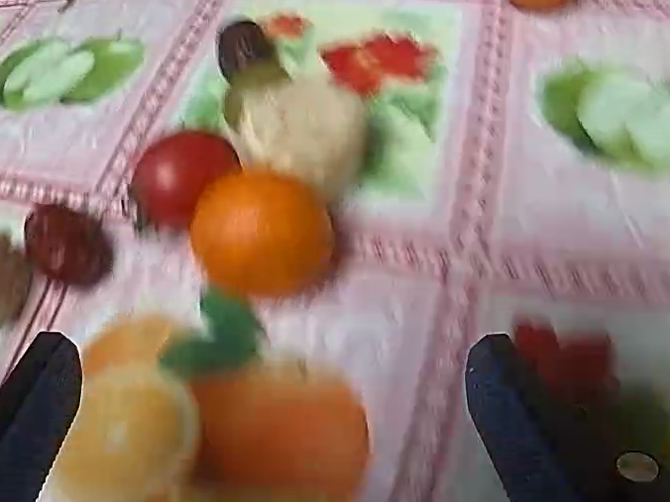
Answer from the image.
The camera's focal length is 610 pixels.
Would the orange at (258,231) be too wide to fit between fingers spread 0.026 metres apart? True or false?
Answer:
True.
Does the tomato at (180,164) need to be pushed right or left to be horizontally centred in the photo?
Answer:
Right.
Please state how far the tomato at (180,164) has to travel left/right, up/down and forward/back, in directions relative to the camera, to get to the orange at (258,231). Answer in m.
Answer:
0.022 metres to the right, 0.016 metres down, 0.026 metres back.
